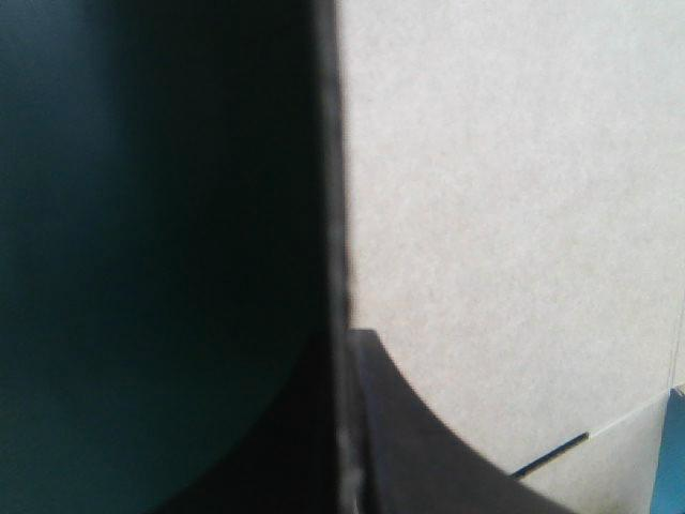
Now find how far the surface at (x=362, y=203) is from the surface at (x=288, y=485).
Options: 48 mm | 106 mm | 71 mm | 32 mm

106 mm

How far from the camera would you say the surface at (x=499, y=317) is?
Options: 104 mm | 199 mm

199 mm

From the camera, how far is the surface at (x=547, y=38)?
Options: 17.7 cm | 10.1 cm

17.7 cm

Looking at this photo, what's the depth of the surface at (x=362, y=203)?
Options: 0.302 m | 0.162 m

0.162 m

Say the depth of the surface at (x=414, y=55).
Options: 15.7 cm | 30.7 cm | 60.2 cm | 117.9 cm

15.7 cm

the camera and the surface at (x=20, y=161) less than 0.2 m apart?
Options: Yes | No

Yes

